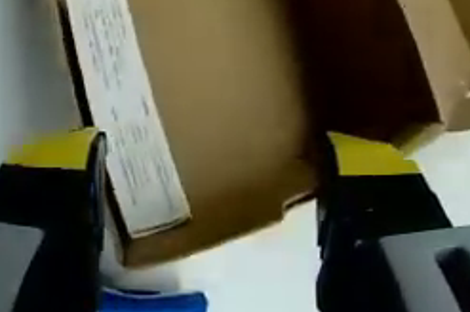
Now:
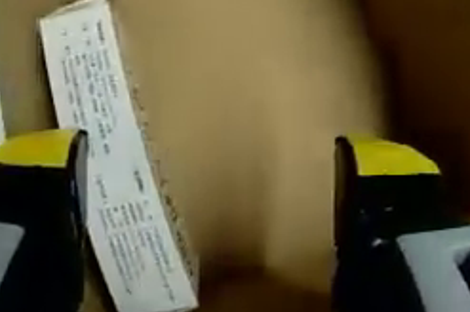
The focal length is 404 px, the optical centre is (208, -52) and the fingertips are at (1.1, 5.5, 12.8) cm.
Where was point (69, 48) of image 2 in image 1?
[89, 4]
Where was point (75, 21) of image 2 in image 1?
out of view
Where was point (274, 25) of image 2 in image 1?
out of view
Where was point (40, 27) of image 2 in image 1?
out of view
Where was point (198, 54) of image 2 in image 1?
[165, 16]
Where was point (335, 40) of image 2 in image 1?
[271, 17]
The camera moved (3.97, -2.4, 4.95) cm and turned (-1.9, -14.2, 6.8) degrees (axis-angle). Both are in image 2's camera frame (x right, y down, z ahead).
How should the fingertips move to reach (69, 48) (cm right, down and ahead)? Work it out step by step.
Match in image 1: (89, 4)
Lens distortion: large, but it has little effect on this depth
With the camera's turn undone = (89, 4) rotated by (1.9, 14.2, -6.8) degrees = (199, -4)
Parallax in x = 199 - 69 = 130 px
Pixels from centre = 199 - 208 = -9 px
Depth = (focal length * move right - pixels from centre * move ahead) / parallax = (404 * 3.97 - (-9) * 4.95) / 130 = (1603.88 - (-44.55)) / 130 = 1648.43 / 130 = 12.7 cm
Right of the camera ~ -4.6 cm
Down from the camera ~ 3.3 cm
From the fingertips = (right, down, depth) - fingertips = (-4.6, 3.3, 12.7) - (1.1, 5.5, 12.8) = (-5.7, -2.2, -0.1) cm
Would closing now pinch that exact spot? no
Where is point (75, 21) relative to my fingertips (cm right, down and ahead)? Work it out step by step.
Match in image 1: out of view, so can't triangulate
Depth by eye ~ 13.8 cm
Right of the camera ~ -4.8 cm
Down from the camera ~ 2.6 cm
From the fingertips = (right, down, depth) - fingertips = (-4.8, 2.6, 13.8) - (1.1, 5.5, 12.8) = (-5.9, -2.9, 1.0) cm
Would closing now pinch that exact spot? no
